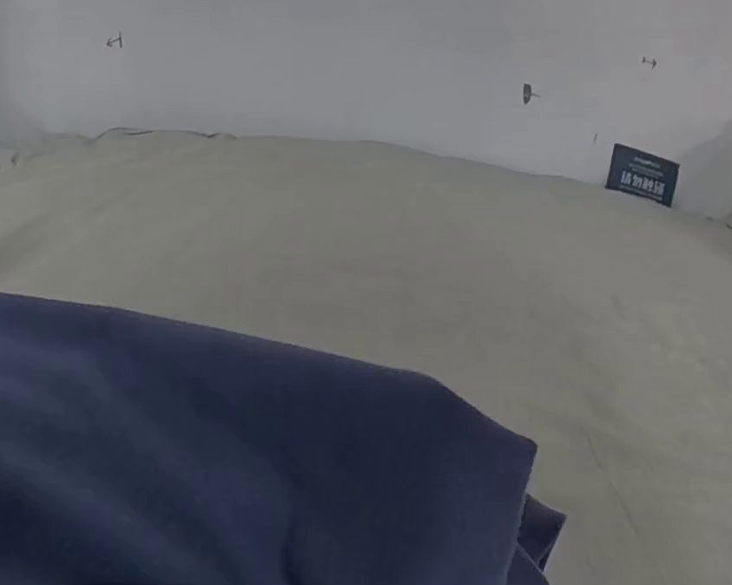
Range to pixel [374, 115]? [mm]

1108 mm

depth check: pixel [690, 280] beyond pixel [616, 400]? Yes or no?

yes

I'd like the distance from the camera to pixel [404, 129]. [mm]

1112 mm

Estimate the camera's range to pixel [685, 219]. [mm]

892 mm

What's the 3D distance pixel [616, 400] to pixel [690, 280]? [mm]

305 mm

